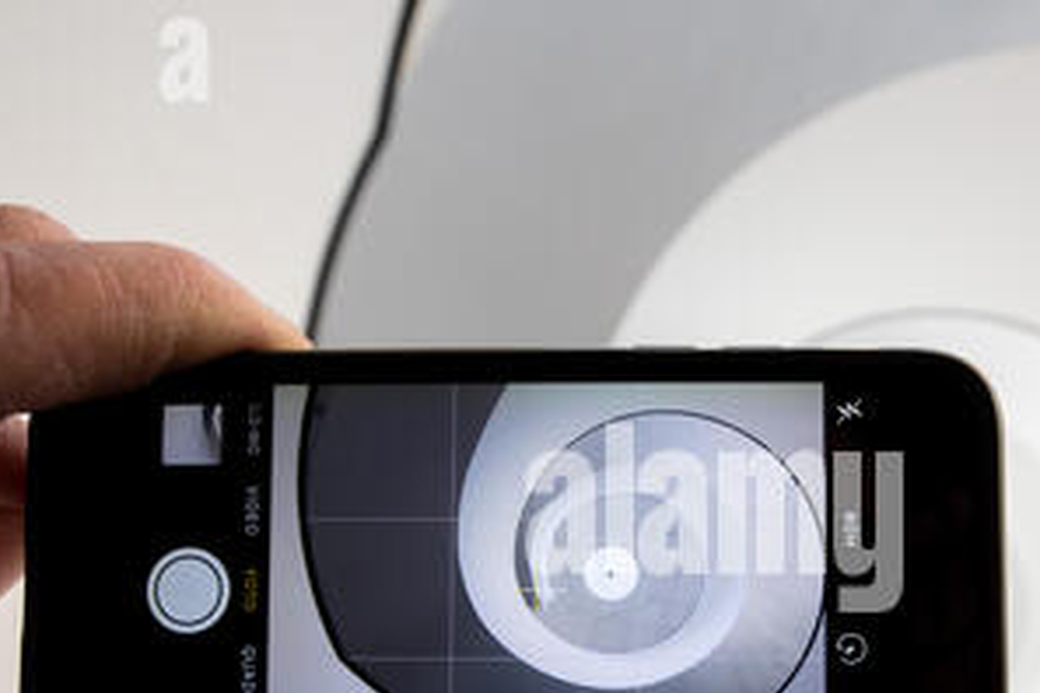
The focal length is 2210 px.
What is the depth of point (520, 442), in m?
0.316
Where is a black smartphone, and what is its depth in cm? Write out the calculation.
Pixel: (520, 596)
Endpoints: (29, 603), (1003, 582)
Apparent size = √((1003 − 29)² + (603 − 582)²) = 974 px
True size ≈ 13.8 cm
Depth = focal length × true size / apparent size = 2210 × 13.8 / 974 = 31.3 cm
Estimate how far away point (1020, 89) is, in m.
0.401
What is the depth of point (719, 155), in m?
0.394
